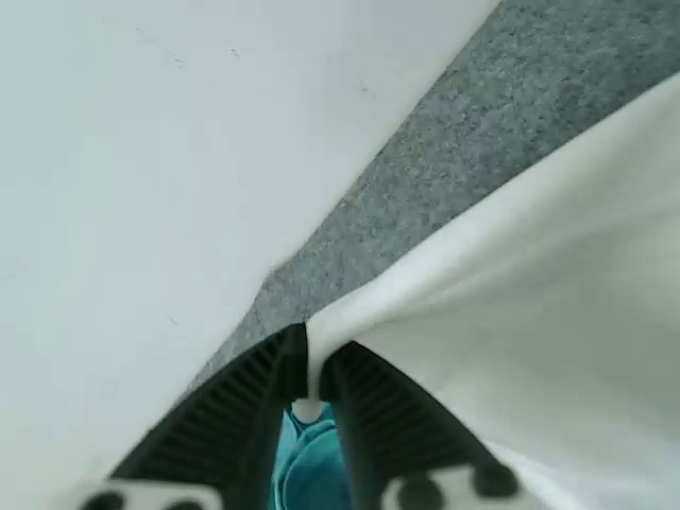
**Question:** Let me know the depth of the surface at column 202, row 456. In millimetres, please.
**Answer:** about 85 mm

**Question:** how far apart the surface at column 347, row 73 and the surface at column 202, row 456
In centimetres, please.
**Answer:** about 27.5 cm

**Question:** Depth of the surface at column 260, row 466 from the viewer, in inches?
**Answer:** about 3.6 in

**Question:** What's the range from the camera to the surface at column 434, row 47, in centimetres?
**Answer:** about 32.9 cm

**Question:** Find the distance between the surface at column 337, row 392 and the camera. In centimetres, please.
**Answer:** about 10.7 cm

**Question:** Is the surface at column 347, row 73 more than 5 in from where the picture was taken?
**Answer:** yes

